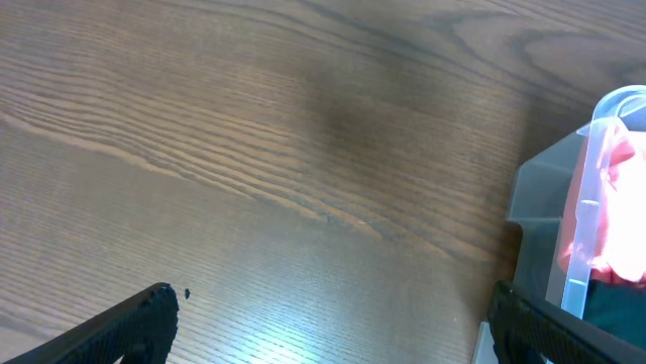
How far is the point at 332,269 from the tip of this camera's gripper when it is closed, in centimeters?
24.6

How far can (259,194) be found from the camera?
13.77 inches

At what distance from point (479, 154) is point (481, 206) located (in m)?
0.057

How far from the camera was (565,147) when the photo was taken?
1.077 feet

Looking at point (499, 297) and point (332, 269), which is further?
point (332, 269)

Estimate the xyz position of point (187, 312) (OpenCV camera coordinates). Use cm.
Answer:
(-13.9, 13.2, 33.0)

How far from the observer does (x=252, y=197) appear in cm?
34.9

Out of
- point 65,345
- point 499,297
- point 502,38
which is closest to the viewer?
point 65,345

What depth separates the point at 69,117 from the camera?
37.1 cm

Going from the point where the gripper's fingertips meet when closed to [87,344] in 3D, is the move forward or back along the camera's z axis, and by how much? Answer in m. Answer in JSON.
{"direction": "back", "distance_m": 0.033}

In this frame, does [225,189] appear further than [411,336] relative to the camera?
Yes

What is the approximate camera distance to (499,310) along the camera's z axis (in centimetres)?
7.8

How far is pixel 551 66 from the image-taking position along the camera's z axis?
0.367 meters

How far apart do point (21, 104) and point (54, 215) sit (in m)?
0.140

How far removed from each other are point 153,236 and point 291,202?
15.0 cm

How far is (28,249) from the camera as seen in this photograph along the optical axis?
1.135 ft

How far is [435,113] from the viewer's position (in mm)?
361

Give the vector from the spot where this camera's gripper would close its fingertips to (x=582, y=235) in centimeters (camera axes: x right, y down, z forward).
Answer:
(16.2, -0.1, 10.7)

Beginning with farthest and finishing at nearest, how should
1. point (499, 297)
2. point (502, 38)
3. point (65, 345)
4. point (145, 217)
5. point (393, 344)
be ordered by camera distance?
point (502, 38) → point (145, 217) → point (393, 344) → point (499, 297) → point (65, 345)

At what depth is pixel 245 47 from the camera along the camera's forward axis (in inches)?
15.00

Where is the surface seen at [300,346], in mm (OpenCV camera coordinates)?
(-24, 161, 322)

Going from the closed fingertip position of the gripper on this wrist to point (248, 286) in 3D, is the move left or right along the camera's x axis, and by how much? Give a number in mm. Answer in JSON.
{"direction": "left", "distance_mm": 76}

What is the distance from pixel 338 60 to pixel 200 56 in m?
0.161

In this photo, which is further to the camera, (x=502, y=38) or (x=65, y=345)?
(x=502, y=38)

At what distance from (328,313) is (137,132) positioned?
28.6 centimetres

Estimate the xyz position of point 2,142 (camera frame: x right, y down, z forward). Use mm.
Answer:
(-365, -46, 368)

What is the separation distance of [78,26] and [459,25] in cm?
45.5
